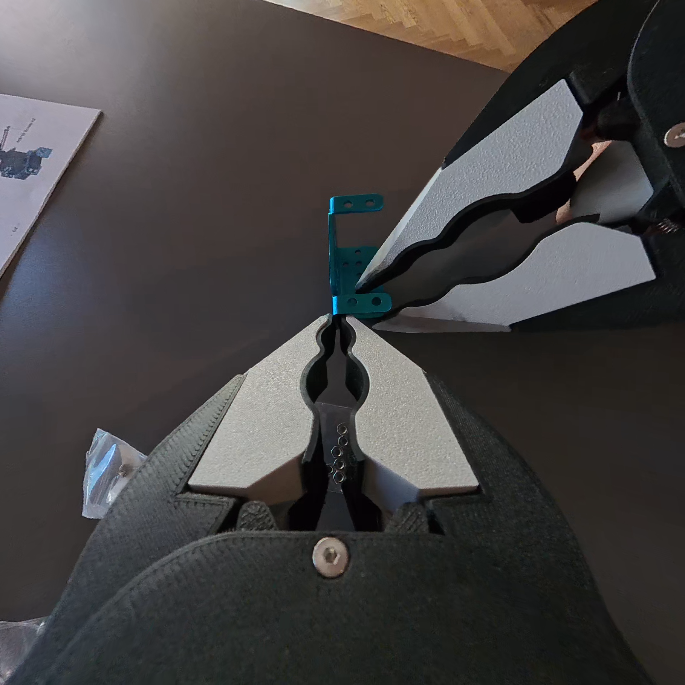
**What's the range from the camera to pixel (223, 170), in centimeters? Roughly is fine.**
The depth is 20 centimeters.

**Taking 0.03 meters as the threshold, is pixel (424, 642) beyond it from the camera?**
yes

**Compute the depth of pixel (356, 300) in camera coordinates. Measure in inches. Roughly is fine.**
Pixel (356, 300) sits about 5 inches away.

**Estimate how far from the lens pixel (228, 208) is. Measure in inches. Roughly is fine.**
7 inches, roughly.

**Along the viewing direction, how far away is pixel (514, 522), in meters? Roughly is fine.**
The camera is 0.06 meters from pixel (514, 522).

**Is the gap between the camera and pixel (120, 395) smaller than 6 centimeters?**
no

